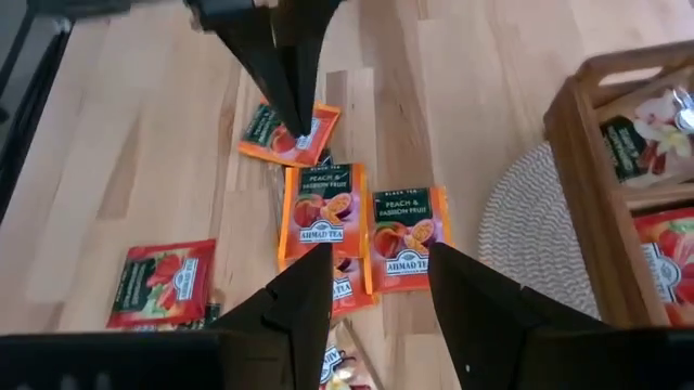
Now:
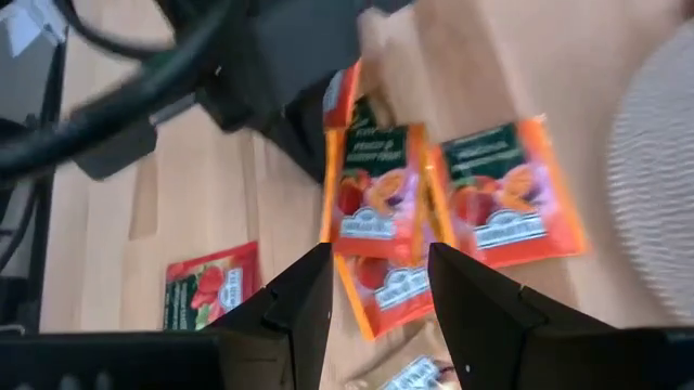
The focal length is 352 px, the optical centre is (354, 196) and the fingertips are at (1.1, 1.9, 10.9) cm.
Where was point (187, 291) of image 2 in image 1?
[144, 272]
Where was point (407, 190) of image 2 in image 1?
[352, 207]
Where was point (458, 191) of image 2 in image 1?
[379, 230]
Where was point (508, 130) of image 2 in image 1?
[420, 193]
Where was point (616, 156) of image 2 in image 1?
[487, 221]
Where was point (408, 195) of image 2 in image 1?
[354, 211]
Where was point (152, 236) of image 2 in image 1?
[120, 219]
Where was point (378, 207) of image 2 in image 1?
[331, 219]
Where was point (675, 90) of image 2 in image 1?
[528, 184]
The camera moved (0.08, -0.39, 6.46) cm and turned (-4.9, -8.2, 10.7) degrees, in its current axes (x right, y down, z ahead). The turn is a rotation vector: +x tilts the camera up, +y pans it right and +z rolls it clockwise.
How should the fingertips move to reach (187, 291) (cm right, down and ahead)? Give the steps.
Same point in image 1: (144, 272)
Lens distortion: small
Without the rotation = (144, 272) rotated by (4.9, 8.2, -10.7) degrees = (223, 267)
Shift in x = 223 - 187 = 36 px
Pixels from centre = 223 - 354 = -131 px
Depth = (focal length * move right - pixels from centre * move ahead) / shift = (352 * 0.08 - (-131) * 6.46) / 36 = (28.16 - (-846.26)) / 36 = 874.42 / 36 = 24.3 cm
Right of the camera ~ -11.7 cm
Down from the camera ~ 6.7 cm
Offset = (right, down, depth) - fingertips = (-11.7, 6.7, 24.3) - (1.1, 1.9, 10.9) = (-12.8, 4.8, 13.4) cm
If I closed now, would that point be between the fingertips? no
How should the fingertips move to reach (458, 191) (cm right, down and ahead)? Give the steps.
Same point in image 1: (379, 230)
Lens distortion: small
Without the rotation = (379, 230) rotated by (4.9, 8.2, -10.7) degrees = (433, 190)
Shift in x = 433 - 458 = -25 px
Pixels from centre = 433 - 354 = 79 px
Depth = (focal length * move right - pixels from centre * move ahead) / shift = (352 * 0.08 - 79 * 6.46) / (-25) = (28.16 - 510.34) / (-25) = -482.18 / (-25) = 19.3 cm
Right of the camera = (x - centre x) * depth / focal length = (458 - 354) * 19.3 / 352 = 5.7 cm
Down from the camera = (y - centre y) * depth / focal length = (191 - 196) * 19.3 / 352 = -0.3 cm
Offset = (right, down, depth) - fingertips = (5.7, -0.3, 19.3) - (1.1, 1.9, 10.9) = (4.6, -2.2, 8.4) cm
If I closed now, would that point be between the fingertips? no
